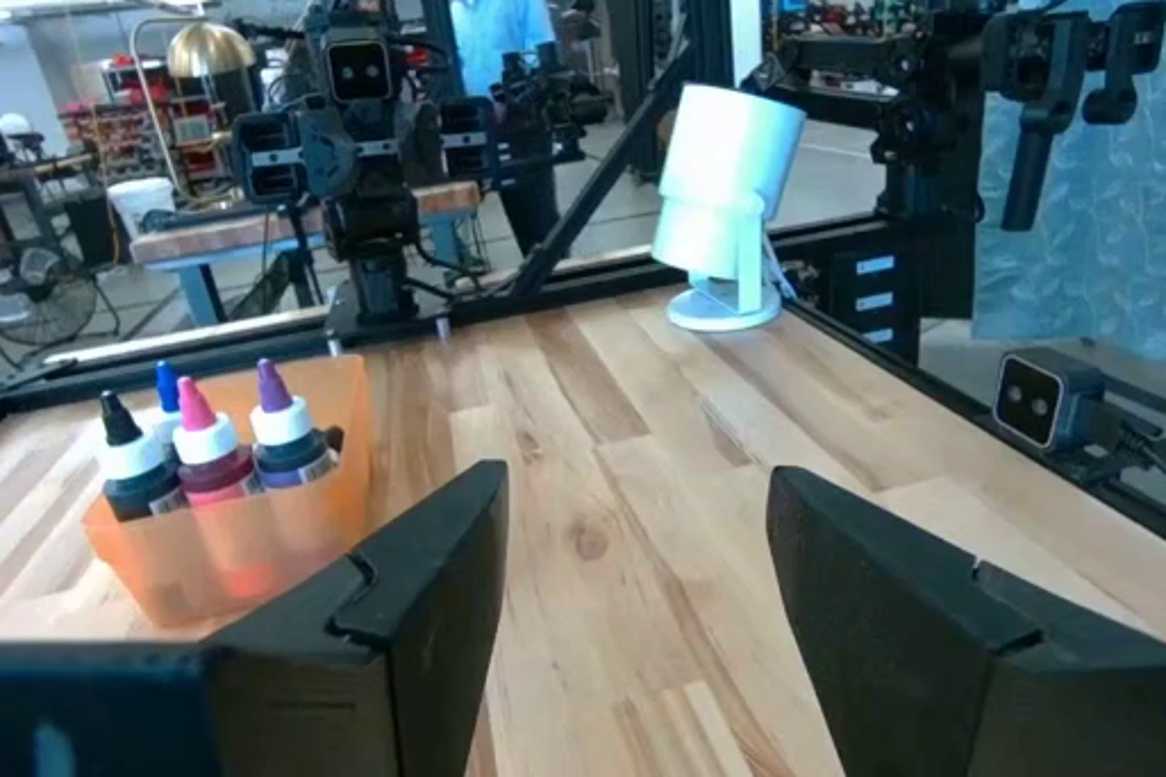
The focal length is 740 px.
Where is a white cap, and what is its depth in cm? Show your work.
Pixel: (278, 425)
Opposite edges: (253, 431), (307, 414)
Size in pixels = sqrt((307 - 253)^2 + (431 - 414)^2) = 57 px
True size: about 2.7 cm
Depth = focal length * true size / size in pixels = 740 * 2.7 / 57 = 35.1 cm
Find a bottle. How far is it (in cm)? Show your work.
Pixel: (142, 494)
Opposite edges: (104, 394), (152, 514)
Size in pixels = sqrt((152 - 104)^2 + (514 - 394)^2) = 129 px
True size: about 6.2 cm
Depth = focal length * true size / size in pixels = 740 * 6.2 / 129 = 35.6 cm
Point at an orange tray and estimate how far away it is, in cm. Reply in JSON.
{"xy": [203, 560], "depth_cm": 36.0}
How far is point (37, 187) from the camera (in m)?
3.881
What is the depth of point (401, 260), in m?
0.732
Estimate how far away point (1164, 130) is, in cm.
220.3
